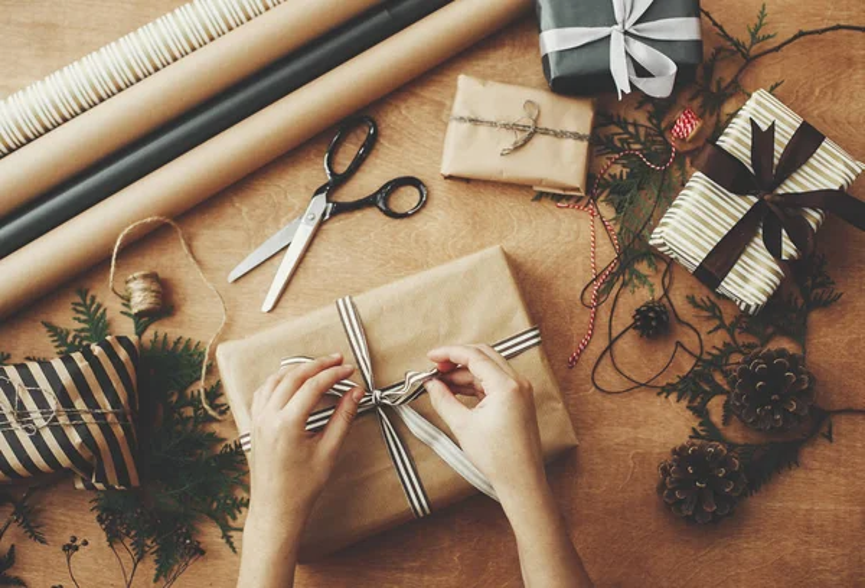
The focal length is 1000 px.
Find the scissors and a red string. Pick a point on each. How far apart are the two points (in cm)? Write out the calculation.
Scissors: pixel (326, 211), depth ≈ 91.4 cm
Red string: pixel (591, 209), depth ≈ 93.1 cm
Offset across the image ≈ 24.5 cm
Depth offset = 93.1 - 91.4 = 1.7 cm
Straight-line distance = √(offset across the image² + depth offset²) = √(24.5² + 1.7²) = 24.6 cm
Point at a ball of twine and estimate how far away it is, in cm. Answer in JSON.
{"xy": [153, 294], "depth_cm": 89.2}
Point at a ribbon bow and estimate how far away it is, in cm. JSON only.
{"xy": [402, 410], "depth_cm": 84.0}
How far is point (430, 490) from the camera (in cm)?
85.0
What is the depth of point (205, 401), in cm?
89.2
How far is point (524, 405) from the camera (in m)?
0.781
